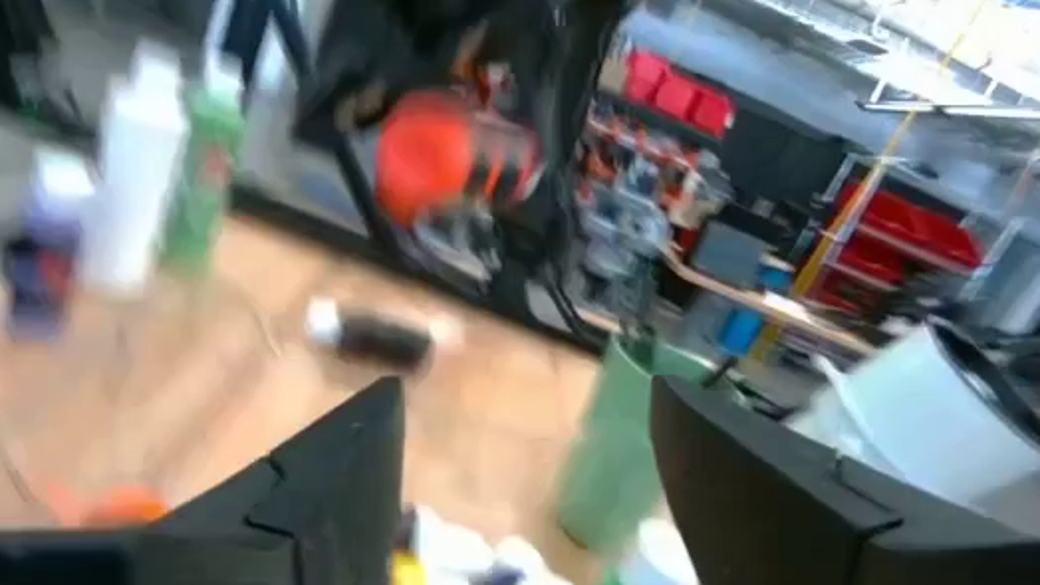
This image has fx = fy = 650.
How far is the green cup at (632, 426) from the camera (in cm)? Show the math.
Actual size ≈ 13.5 cm
Edge pixels: (584, 547), (665, 346)
Size in the image = √((665 - 584)² + (547 - 346)²) = 217 px
Distance from the camera = focal length × actual size / size in the image = 650 × 13.5 / 217 = 40.4 cm
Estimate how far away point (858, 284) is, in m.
3.497
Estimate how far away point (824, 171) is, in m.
3.605
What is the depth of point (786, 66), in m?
3.793
